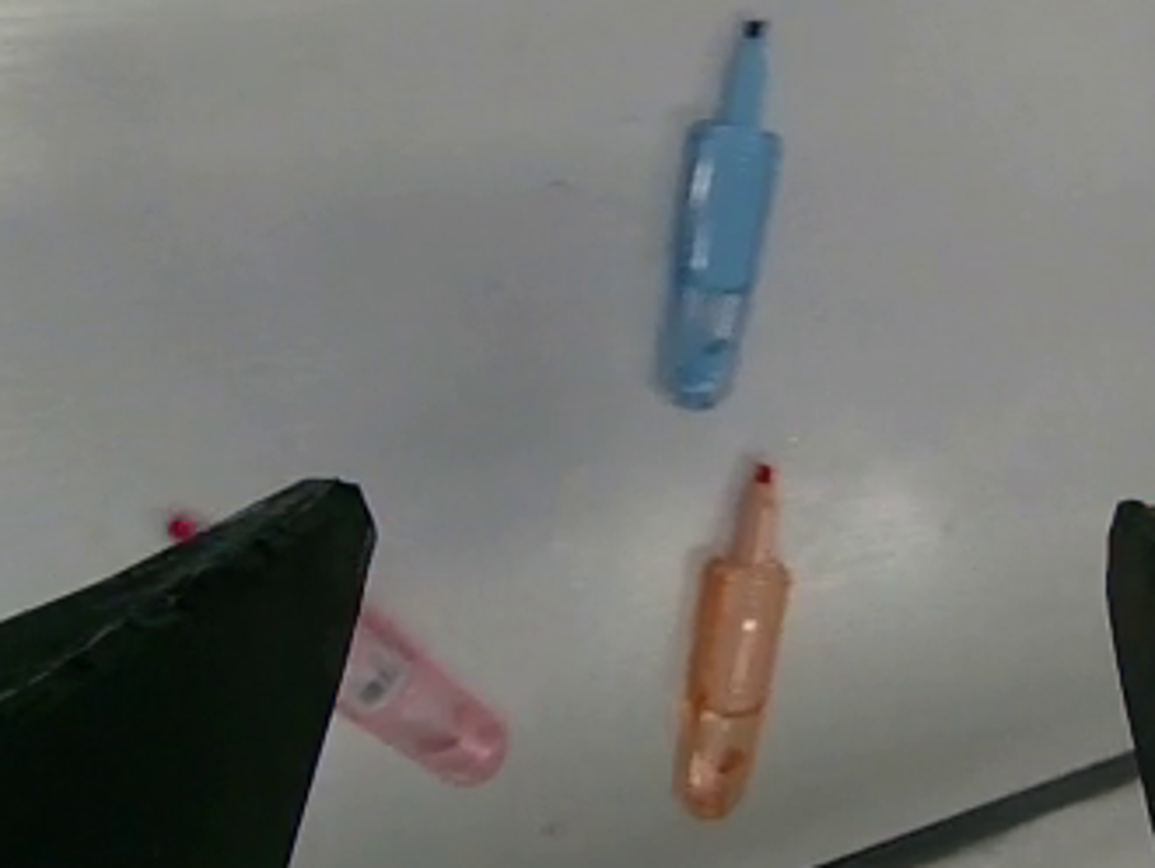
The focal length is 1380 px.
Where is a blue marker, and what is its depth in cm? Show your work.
Location: (733, 159)
Endpoints: (700, 409), (749, 23)
Size in the image = √((749 - 700)² + (409 - 23)²) = 389 px
Actual size ≈ 11.3 cm
Distance from the camera = focal length · actual size / size in the image = 1380 · 11.3 / 389 = 40.1 cm
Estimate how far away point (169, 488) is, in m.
0.351
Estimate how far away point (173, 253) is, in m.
0.342
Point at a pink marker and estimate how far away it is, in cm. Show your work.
Location: (407, 701)
Endpoints: (384, 740), (446, 669)
Size in the image = √((446 - 384)² + (740 - 669)²) = 94 px
Actual size ≈ 2.5 cm
Distance from the camera = focal length · actual size / size in the image = 1380 · 2.5 / 94 = 36.7 cm
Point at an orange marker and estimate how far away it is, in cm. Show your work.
Location: (740, 589)
Endpoints: (701, 817), (767, 467)
Size in the image = √((767 - 701)² + (817 - 467)²) = 356 px
Actual size ≈ 11.3 cm
Distance from the camera = focal length · actual size / size in the image = 1380 · 11.3 / 356 = 43.8 cm
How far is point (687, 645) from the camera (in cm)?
42.9
